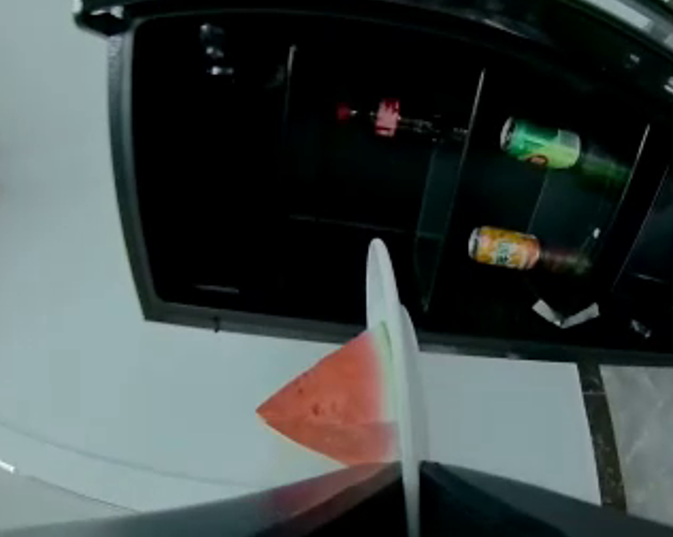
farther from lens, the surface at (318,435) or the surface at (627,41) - The surface at (627,41).
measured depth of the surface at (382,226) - 57.3 cm.
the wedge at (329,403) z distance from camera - 12.8 cm.
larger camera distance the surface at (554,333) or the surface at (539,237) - The surface at (539,237).
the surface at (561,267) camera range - 46.4 cm.
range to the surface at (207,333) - 41.3 cm.
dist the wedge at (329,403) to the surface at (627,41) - 32.5 cm.
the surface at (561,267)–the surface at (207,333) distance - 55.6 cm.
